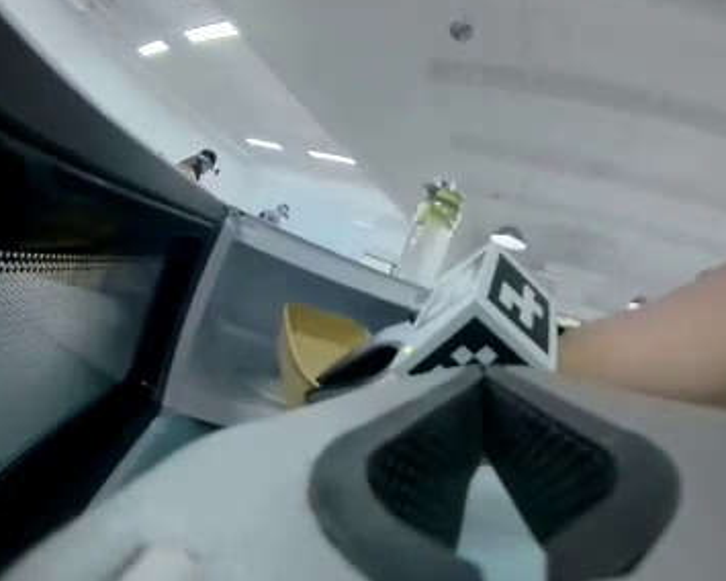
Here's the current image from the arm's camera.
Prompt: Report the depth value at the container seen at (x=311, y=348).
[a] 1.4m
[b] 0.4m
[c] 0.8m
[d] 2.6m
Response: [b]

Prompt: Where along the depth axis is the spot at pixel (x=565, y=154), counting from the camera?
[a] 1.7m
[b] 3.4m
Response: [b]

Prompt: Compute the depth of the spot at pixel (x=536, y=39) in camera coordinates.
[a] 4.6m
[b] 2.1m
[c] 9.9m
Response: [b]

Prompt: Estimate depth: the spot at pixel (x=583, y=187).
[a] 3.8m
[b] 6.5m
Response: [a]

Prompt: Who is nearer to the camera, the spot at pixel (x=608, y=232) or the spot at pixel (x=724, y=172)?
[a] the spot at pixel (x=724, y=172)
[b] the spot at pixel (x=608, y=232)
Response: [a]

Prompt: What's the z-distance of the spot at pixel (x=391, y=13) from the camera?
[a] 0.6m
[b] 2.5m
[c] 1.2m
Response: [b]

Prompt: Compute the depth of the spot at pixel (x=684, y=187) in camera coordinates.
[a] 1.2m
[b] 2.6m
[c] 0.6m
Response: [b]

